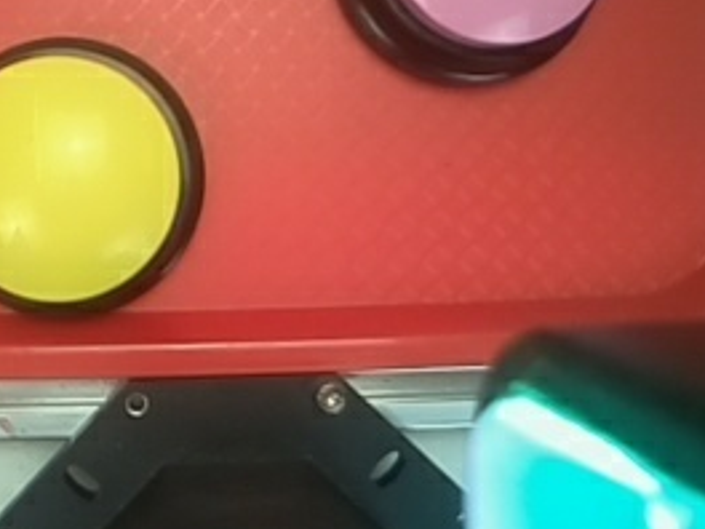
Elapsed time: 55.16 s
How far off is point (6, 86) from whoever took this picture (m)? Answer: About 0.236 metres from the camera.
Where along the depth axis is point (559, 287), counting from the camera (m)? Answer: About 0.320 metres.
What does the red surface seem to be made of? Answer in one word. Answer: Plastic
I want to know how far the yellow dome button at (62, 169) is from the camera. Give it in m. Answer: Somewhere near 0.239 metres.
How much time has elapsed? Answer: The elapsed time is 55.16 s.
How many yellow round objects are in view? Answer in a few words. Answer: Just one.
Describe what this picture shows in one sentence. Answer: A textured red tray holds a yellow round object and a pinkish-purple one, both with dark rims, while a black bracket and a blurry turquoise object sit along the bottom of the view.
